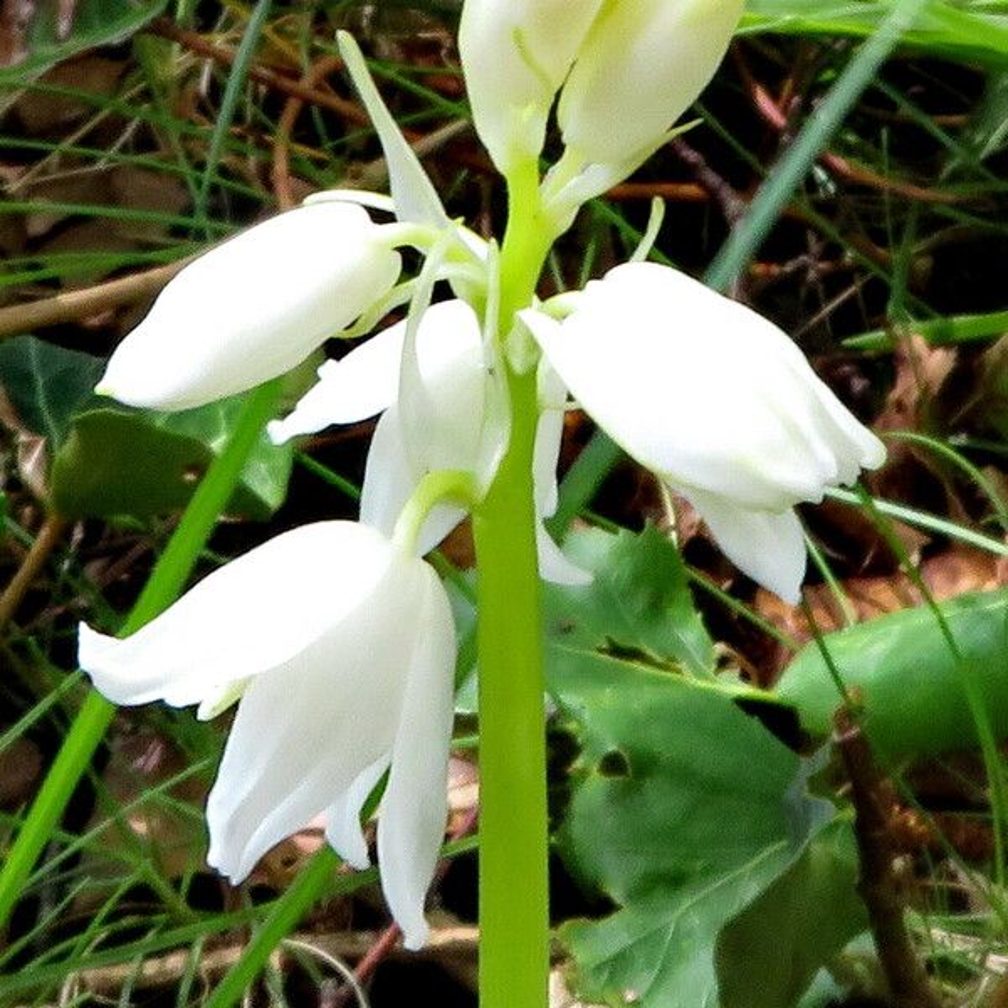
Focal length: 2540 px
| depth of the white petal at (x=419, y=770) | 12.4cm. |
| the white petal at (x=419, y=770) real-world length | 1.8cm. |
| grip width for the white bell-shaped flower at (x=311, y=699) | 2.0cm. |
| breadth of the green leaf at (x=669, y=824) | 2.2cm. |
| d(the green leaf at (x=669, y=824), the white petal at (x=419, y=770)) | 4.6cm. |
